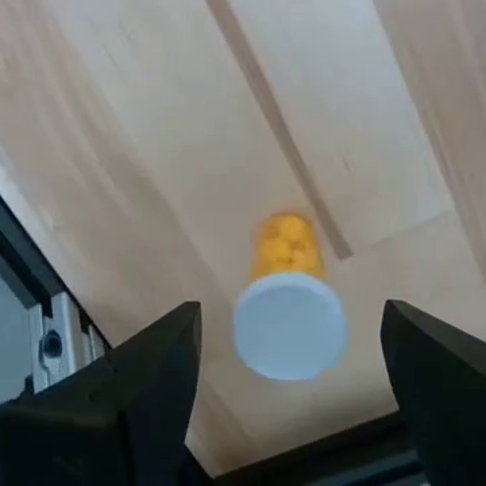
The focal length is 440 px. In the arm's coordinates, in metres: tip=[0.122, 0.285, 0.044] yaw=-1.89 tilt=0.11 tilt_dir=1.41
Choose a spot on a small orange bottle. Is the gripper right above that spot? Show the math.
Small orange bottle: pixel (286, 304)
Going straight down, the gripper lands at: (294, 319)
Gap right in the image ≈ -0.002 m
Gap up in the image ≈ 0.010 m
Image right, in the arm's axes = (cos(yaw), sin(yaw)) = (cos(-1.89), sin(-1.89)) = (-0.314, -0.949)
Image up, in the arm's axes = (-sin(yaw), cos(yaw)) = (0.949, -0.314)
Move = gap right · image right + gap up · image up = -0.002 · (-0.314, -0.949) + 0.010 · (0.949, -0.314) = (0.010, -0.001) m
Target = tip + move = (0.122, 0.285) + (0.010, -0.001) = (0.132, 0.284) m
Distance to move = √(0.010² + (-0.001)²) = 0.010 m
Lined up (within 0.02 m)? 0.010 < 0.02, so yes
